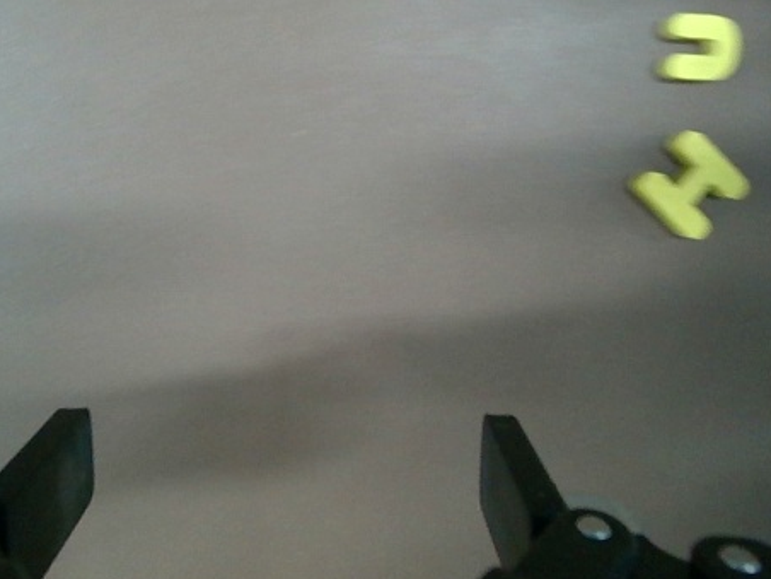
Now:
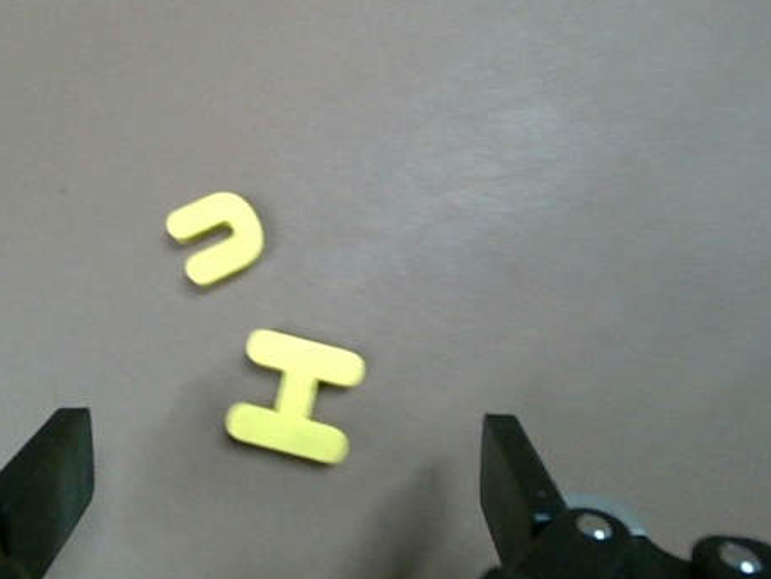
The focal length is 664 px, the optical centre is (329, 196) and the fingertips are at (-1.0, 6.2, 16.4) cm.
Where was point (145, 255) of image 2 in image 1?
[631, 33]
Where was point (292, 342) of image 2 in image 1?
[708, 151]
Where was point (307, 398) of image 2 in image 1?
[697, 194]
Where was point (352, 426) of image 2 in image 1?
[720, 222]
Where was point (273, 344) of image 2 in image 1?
[694, 145]
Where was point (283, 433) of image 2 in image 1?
[675, 205]
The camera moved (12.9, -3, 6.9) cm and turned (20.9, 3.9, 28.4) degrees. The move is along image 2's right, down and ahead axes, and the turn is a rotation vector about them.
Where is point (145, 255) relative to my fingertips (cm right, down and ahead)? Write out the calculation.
Match in image 1: (631, 33)
Lens distortion: small
With the camera's turn undone = (631, 33) rotated by (-20.9, -3.9, -28.4) degrees = (517, 167)
Disparity in x = 517 - 145 = 372 px
Pixels from centre = 517 - 329 = 188 px
Depth = (focal length * move right - pixels from centre * move ahead) / disparity = (664 * 12.9 - 188 * 6.9) / 372 = (8565.6 - 1297.2) / 372 = 7268.4 / 372 = 19.5 cm
Right of the camera = (x - centre x) * depth / focal length = (145 - 329) * 19.5 / 664 = -5.4 cm
Down from the camera = (y - centre y) * depth / focal length = (255 - 196) * 19.5 / 664 = 1.7 cm
Offset = (right, down, depth) - fingertips = (-5.4, 1.7, 19.5) - (-1.0, 6.2, 16.4) = (-4.4, -4.5, 3.1) cm
Between the fingers? no
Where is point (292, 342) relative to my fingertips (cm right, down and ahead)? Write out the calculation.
Match in image 1: (708, 151)
Lens distortion: small
With the camera's turn undone = (708, 151) rotated by (-20.9, -3.9, -28.4) degrees = (643, 224)
Disparity in x = 643 - 292 = 351 px
Pixels from centre = 643 - 329 = 314 px
Depth = (focal length * move right - pixels from centre * move ahead) / disparity = (664 * 12.9 - 314 * 6.9) / 351 = (8565.6 - 2166.6) / 351 = 6399 / 351 = 18.2 cm
Right of the camera = (x - centre x) * depth / focal length = (292 - 329) * 18.2 / 664 = -1.0 cm
Down from the camera = (y - centre y) * depth / focal length = (342 - 196) * 18.2 / 664 = 4.0 cm
Offset = (right, down, depth) - fingertips = (-1.0, 4.0, 18.2) - (-1.0, 6.2, 16.4) = (0.0, -2.2, 1.8) cm
Between the fingers? no
